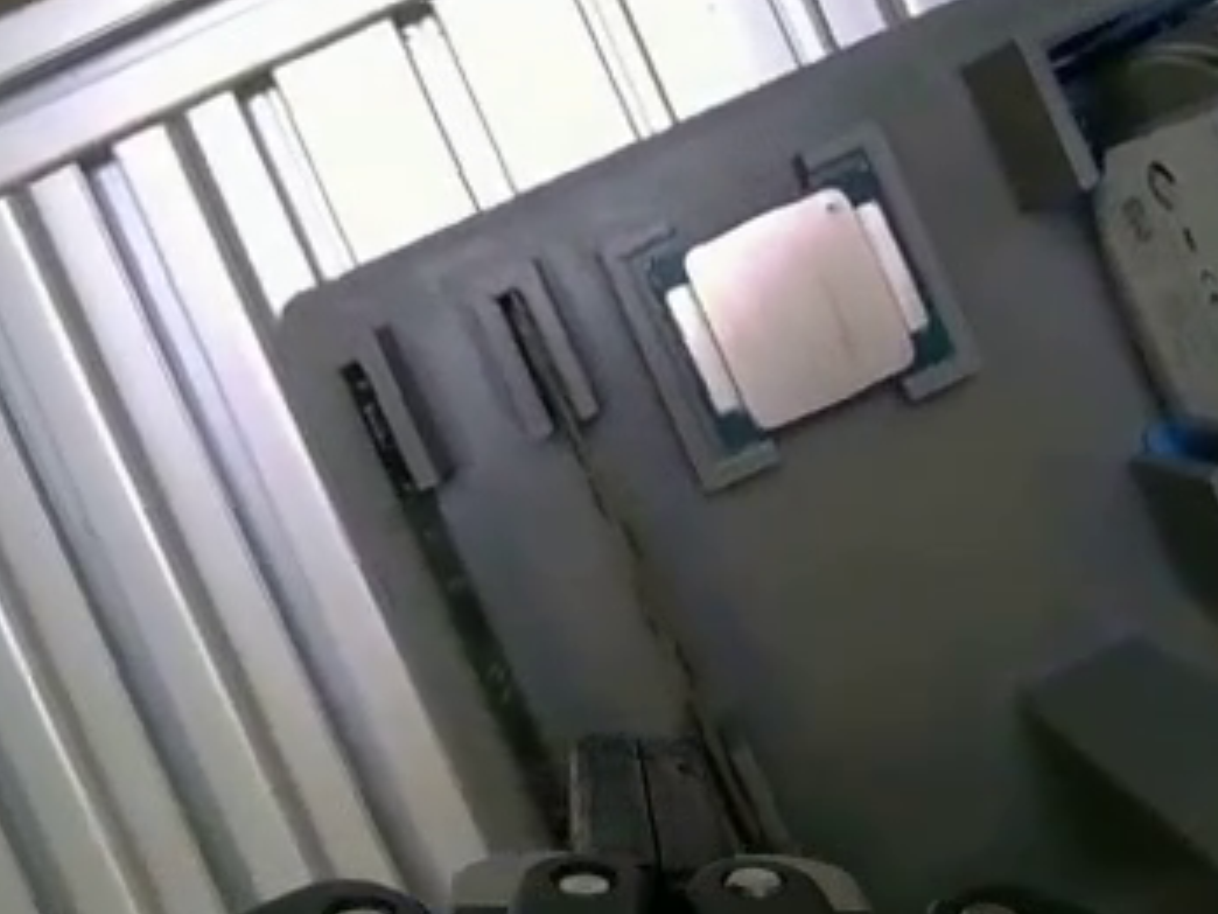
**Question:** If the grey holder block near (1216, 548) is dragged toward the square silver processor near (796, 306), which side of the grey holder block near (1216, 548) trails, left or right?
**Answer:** right

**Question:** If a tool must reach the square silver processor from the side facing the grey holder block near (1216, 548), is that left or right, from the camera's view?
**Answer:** right

